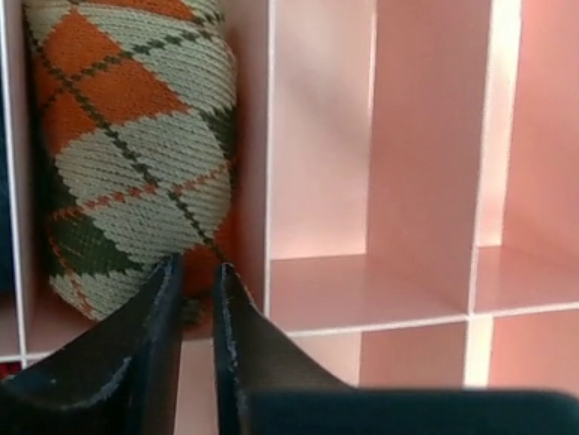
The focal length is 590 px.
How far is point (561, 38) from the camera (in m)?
0.201
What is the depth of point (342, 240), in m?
0.219
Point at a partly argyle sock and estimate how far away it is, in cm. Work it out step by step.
Pixel: (131, 59)
Edges: (37, 121), (234, 109)
Apparent span = sqrt((234 - 37)^2 + (121 - 109)^2) = 197 px
Actual span: about 4.9 cm
Depth = focal length * actual span / apparent span = 590 * 4.9 / 197 = 14.7 cm
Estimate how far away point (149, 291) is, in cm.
12.4
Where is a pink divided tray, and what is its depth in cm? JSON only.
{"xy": [468, 20], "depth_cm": 15.6}
